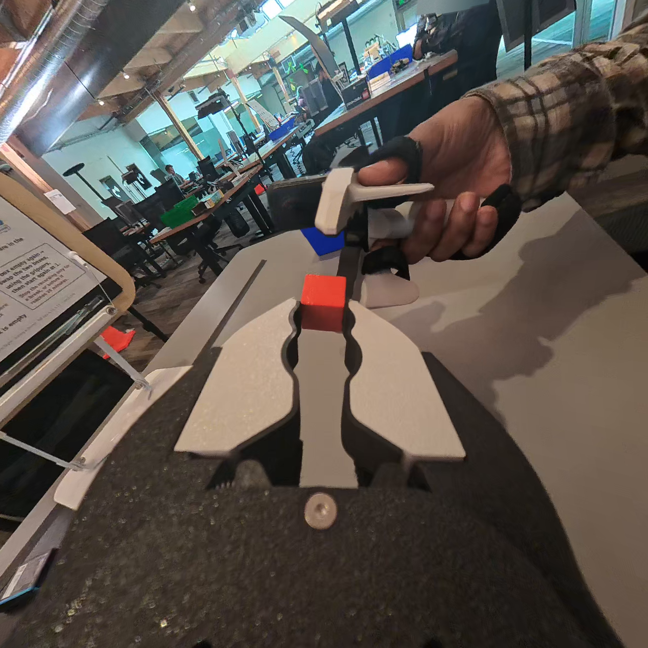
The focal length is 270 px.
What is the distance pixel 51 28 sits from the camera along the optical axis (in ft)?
10.327

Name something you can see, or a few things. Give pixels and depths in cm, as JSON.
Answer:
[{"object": "grey table", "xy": [525, 350], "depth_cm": 24.7}, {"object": "red cube", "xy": [322, 302], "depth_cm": 12.6}, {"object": "stand", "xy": [105, 262], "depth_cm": 40.8}, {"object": "black strip", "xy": [238, 301], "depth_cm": 60.5}]

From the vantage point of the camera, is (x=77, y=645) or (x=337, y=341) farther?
(x=337, y=341)

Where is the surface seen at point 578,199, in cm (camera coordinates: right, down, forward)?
(135.1, -65.7, 144.0)

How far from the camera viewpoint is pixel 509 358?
0.815 feet

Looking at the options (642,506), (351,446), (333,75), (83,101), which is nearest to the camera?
(351,446)

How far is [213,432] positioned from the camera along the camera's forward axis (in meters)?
0.066

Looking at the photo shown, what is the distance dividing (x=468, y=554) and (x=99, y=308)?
1.596 ft

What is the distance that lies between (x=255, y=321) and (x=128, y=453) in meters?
0.057

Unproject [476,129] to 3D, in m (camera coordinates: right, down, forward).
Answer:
(0.110, -0.139, 0.195)

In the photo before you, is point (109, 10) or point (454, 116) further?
point (109, 10)

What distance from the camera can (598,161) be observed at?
21.1 centimetres

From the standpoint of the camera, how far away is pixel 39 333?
326mm

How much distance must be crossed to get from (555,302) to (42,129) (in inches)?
289.77

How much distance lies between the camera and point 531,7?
43.24 inches

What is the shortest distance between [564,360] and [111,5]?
5.534 metres

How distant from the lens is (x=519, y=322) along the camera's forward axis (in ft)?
0.883

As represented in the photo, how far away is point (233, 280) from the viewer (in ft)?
2.339
